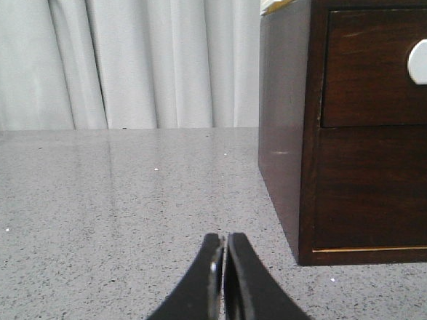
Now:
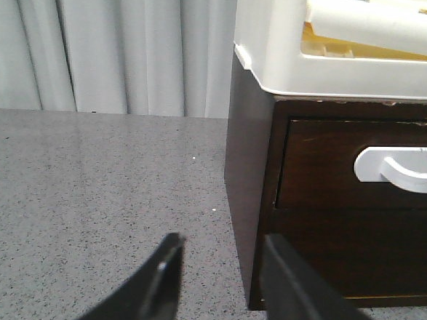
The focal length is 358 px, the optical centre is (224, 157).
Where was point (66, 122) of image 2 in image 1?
[97, 136]
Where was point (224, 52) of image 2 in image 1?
[250, 61]
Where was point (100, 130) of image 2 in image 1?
[130, 140]
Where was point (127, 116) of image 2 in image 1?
[157, 129]
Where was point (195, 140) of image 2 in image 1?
[225, 143]
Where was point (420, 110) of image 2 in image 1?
out of view
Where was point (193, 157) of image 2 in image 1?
[225, 153]
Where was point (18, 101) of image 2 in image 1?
[53, 122]
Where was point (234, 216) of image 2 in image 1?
[273, 186]
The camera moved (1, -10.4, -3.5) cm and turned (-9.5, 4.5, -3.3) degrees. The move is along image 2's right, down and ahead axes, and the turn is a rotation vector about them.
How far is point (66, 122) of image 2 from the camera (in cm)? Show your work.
Match in image 1: (97, 136)
Lens distortion: small
With the camera's turn undone = (97, 136) rotated by (9.5, -4.5, 3.3) degrees = (64, 65)
Shift in y = 65 − 122 = -57 px
Pixels from centre = 65 − 157 = -92 px
Depth = (focal length × move down − pixels from centre × move ahead) / shift = (358 × (-10.4) − (-92) × (-3.5)) / (-57) = (-3723.2 − 322) / (-57) = -4045.2 / (-57) = 71.0 cm
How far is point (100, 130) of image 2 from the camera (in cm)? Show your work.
Match in image 1: (130, 140)
Lens distortion: small
With the camera's turn undone = (130, 140) rotated by (9.5, -4.5, 3.3) degrees = (100, 72)
Shift in y = 72 − 130 = -58 px
Pixels from centre = 72 − 157 = -85 px
Depth = (focal length × move down − pixels from centre × move ahead) / shift = (358 × (-10.4) − (-85) × (-3.5)) / (-58) = (-3723.2 − 297.5) / (-58) = -4020.7 / (-58) = 69.3 cm
